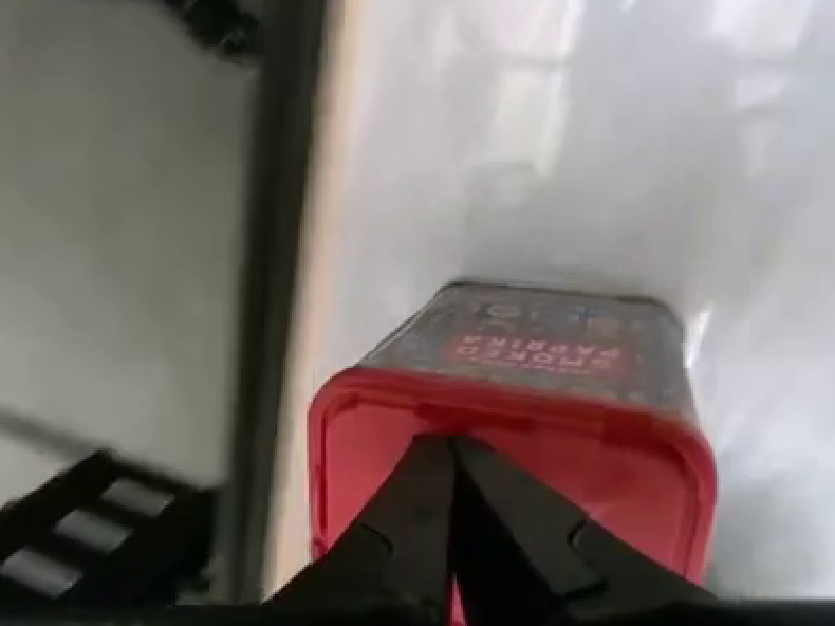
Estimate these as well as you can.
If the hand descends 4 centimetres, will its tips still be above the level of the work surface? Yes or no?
yes

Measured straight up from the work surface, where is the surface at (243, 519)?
0.0 centimetres

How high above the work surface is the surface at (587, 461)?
7.9 centimetres

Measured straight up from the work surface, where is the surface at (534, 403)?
7.8 centimetres

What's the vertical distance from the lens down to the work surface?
17.3 centimetres

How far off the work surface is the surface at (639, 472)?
7.9 centimetres

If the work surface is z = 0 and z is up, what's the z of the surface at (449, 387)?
7.7 centimetres

